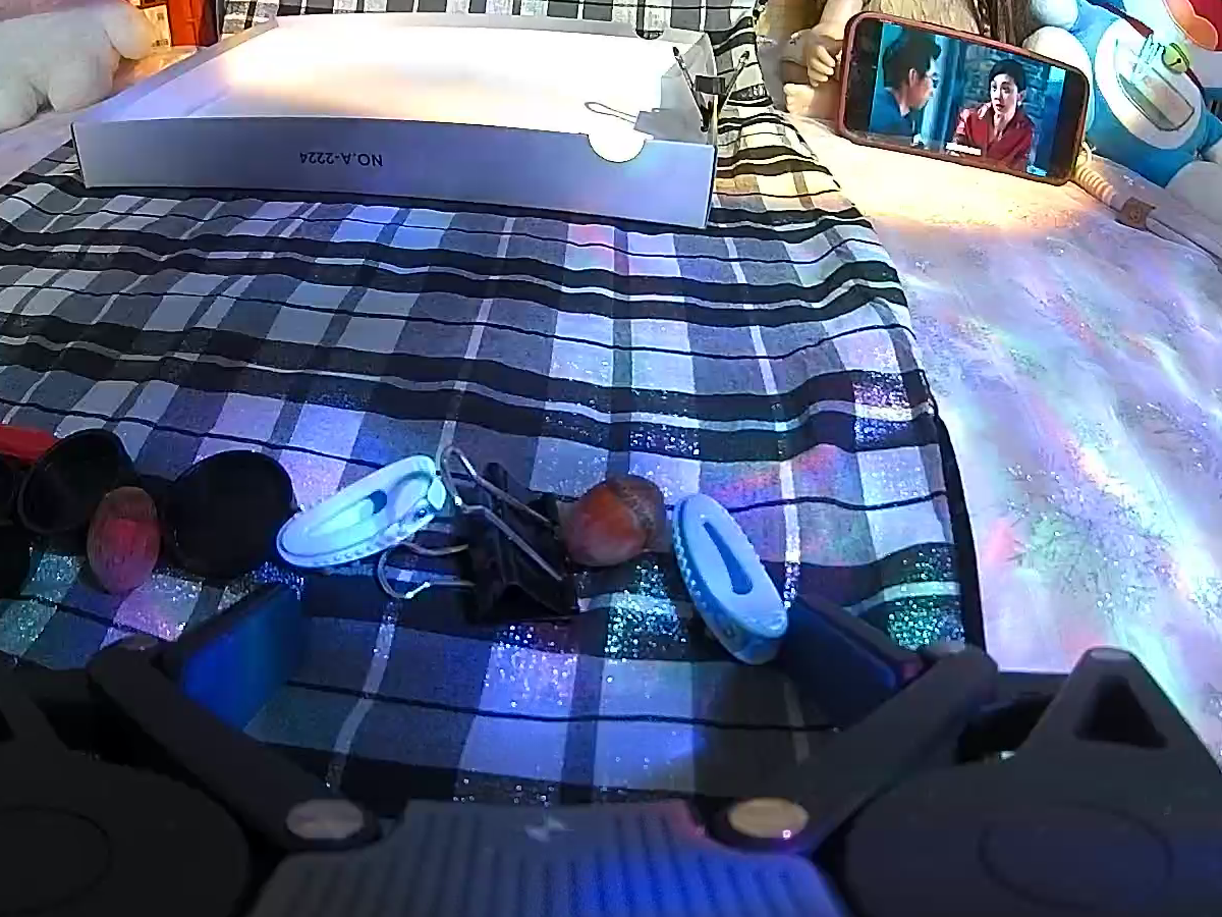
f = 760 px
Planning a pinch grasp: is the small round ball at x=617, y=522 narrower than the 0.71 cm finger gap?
No

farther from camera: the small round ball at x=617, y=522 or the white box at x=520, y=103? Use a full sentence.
Comparing the small round ball at x=617, y=522 with the white box at x=520, y=103, the object at greater depth is the white box.

